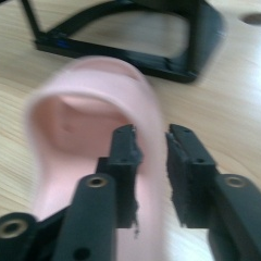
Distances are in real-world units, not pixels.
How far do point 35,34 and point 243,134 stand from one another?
327mm

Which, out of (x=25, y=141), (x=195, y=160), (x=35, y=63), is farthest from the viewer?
(x=35, y=63)

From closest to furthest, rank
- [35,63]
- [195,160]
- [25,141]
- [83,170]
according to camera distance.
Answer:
[195,160]
[83,170]
[25,141]
[35,63]

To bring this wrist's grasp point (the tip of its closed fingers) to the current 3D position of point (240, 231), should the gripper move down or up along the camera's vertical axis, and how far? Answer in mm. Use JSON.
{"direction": "down", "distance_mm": 17}

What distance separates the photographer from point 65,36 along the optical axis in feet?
1.26

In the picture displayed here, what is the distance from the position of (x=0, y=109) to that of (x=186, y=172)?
269mm

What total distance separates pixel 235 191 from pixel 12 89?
1.014 feet

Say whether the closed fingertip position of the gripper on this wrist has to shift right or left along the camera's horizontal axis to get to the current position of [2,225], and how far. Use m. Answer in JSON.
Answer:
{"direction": "left", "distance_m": 0.040}

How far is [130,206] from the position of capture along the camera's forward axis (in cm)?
7.8

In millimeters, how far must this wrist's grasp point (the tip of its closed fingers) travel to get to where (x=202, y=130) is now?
127

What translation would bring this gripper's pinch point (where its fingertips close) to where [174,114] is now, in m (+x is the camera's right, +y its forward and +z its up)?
(0.036, 0.129, 0.023)

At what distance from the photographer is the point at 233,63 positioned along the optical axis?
0.29 metres

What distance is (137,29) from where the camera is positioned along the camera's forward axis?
387 mm

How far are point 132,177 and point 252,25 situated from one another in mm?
379

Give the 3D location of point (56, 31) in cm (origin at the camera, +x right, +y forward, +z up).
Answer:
(-12.2, 38.5, 16.1)

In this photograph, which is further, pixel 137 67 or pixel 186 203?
pixel 137 67

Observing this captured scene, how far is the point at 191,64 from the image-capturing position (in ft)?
0.86

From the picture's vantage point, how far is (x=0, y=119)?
26.7 centimetres

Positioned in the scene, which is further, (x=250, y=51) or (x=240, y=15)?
(x=240, y=15)

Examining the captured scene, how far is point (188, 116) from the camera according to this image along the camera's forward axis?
9.38 inches

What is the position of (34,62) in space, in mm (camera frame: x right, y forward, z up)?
(-142, 349, 101)

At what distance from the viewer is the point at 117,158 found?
0.263ft

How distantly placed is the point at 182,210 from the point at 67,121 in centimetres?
16.5

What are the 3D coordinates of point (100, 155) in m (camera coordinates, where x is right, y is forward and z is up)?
(-0.027, 0.215, -0.022)

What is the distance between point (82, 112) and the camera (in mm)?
229

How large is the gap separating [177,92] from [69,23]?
10.03 inches

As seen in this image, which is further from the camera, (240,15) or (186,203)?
(240,15)
